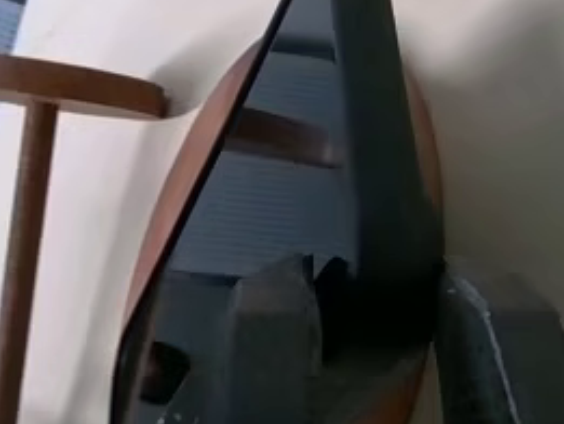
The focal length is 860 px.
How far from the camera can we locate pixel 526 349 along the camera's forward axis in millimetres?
74

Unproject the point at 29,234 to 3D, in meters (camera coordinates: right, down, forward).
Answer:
(-0.093, 0.008, 0.312)

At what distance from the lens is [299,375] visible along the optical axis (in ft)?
0.23

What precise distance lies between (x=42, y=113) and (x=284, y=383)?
10.03 inches

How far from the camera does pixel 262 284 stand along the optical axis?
0.09 m

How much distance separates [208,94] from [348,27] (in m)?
0.15

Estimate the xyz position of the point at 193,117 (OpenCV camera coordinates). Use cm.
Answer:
(-2.8, -3.0, 27.2)

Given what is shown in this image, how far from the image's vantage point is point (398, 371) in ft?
0.33

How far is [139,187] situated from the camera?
30.2 centimetres

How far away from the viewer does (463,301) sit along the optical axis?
0.276 ft

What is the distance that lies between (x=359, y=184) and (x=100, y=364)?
0.21m

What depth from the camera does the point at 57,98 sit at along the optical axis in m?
0.28

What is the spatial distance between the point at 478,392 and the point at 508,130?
0.07 metres

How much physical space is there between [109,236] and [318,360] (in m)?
0.25

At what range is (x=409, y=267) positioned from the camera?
0.313 feet

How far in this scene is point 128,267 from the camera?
289 mm

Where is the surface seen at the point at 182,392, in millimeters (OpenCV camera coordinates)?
(-9, 16, 76)
